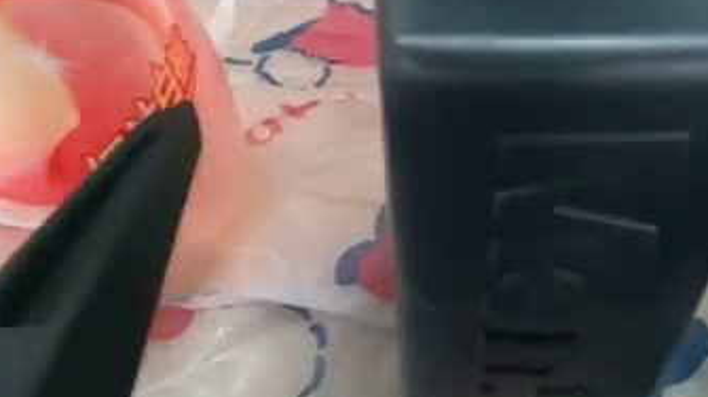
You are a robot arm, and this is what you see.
I want to know how far the point at (x=225, y=341) is from the camera. Use millimeters. Leave out the unit. Answer: 144
What's the camera depth reading for the point at (x=176, y=51), in millimeters? Leave out the unit. Answer: 116
Camera distance of the point at (x=307, y=77), in millimeters? Leave out the unit. Answer: 191
Say which is more distant from the camera: the point at (x=11, y=51) or the point at (x=216, y=131). Answer: point at (x=216, y=131)
please estimate depth for the point at (x=172, y=60)
Use millimeters. Leave out the unit. Answer: 114
The point at (x=41, y=303) — depth, in millimeters? Leave out the unit. Answer: 83
What is the direct line distance between the point at (x=225, y=341) and the point at (x=11, y=51), in millimeters? Leave out the unit. Answer: 72
